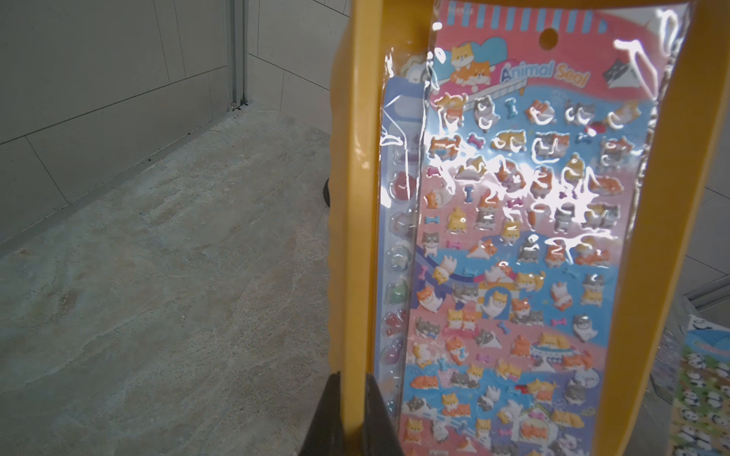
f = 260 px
* **blue sheet pixel:** [396, 244]
